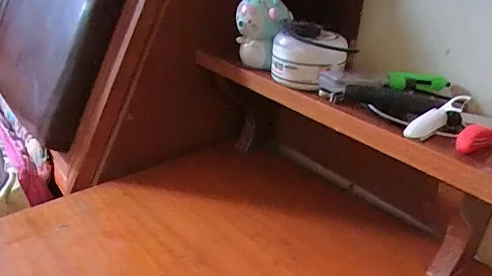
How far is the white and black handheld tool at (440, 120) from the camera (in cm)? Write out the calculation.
Edge pixels: (405, 137), (470, 96)
True size across the line of sight ≈ 7.6 cm
Apparent size = √((470 - 405)² + (137 - 96)²) = 77 px
Focal length ≈ 400 px
Distance = focal length · true size / apparent size = 400 · 7.6 / 77 = 39.5 cm
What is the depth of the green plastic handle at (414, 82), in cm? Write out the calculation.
Edge pixels: (387, 79), (450, 85)
True size across the line of sight ≈ 7.6 cm
Apparent size = √((450 - 387)² + (85 - 79)²) = 63 px
Distance = focal length · true size / apparent size = 400 · 7.6 / 63 = 48.3 cm
